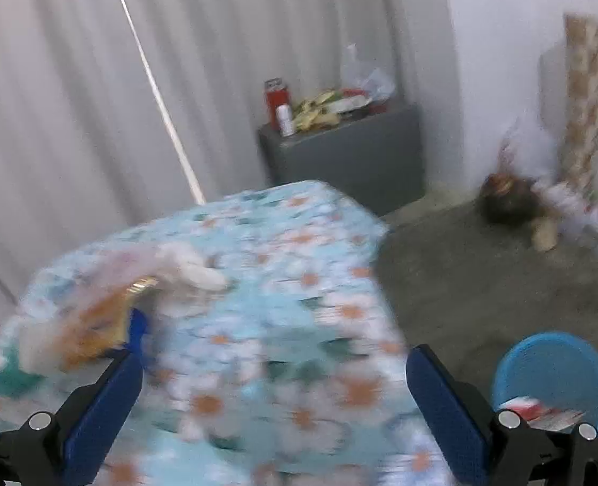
For this photo, is the spot at pixel (365, 87) or the spot at pixel (124, 386) closer to the camera? Answer in a sentence. -> The spot at pixel (124, 386) is closer to the camera.
From the camera's viewpoint, is the spot at pixel (278, 76) closer in than the spot at pixel (451, 19)? Write 1 for yes and 0 for no. -> 0
What is the distance between the camera and the spot at pixel (348, 50)? Tell me briefly. -> About 107.4 centimeters.
How far apart are the spot at pixel (124, 386) and the spot at pixel (286, 70) in real space, point to point? Tell me briefly. -> approx 130.4 centimeters
Depth to the spot at pixel (286, 70), please. Tell me briefly. -> Around 117.1 centimeters.
Report the depth value at the spot at pixel (77, 199). Answer in a sentence. -> The camera is 105.0 centimeters from the spot at pixel (77, 199).
So how far is the spot at pixel (278, 76) from the spot at pixel (451, 19)? Answer in a sentence. -> I get 69.4 centimeters.
